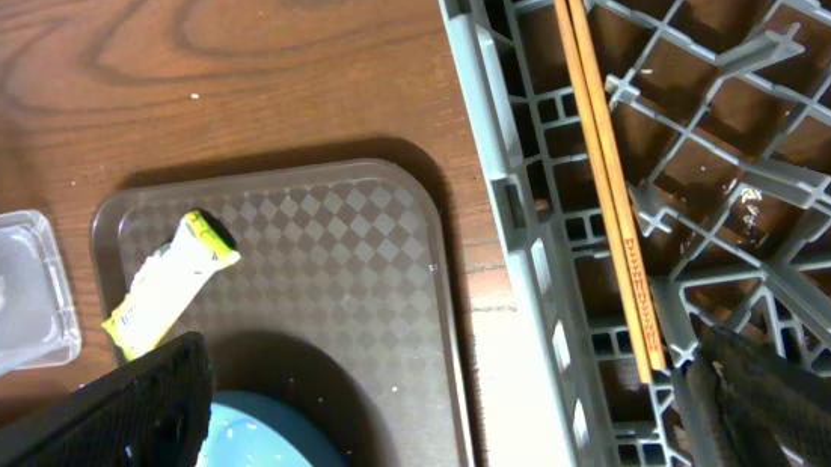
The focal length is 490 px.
Could you estimate how far the light-blue bowl @ [284, 443] is from the fingertips of the gripper in centimeters? Format: JSON Answer: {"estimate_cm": 26.6}
Determine the axial distance between the fingertips and the grey rack @ [827, 333]. I need it in centimeters. Format: JSON Answer: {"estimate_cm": 7.0}
How much lateral travel brings the tool tip in line with the grey rack @ [827, 333] in centimeters? Format: JSON Count right as positive. Answer: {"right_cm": 14.0}
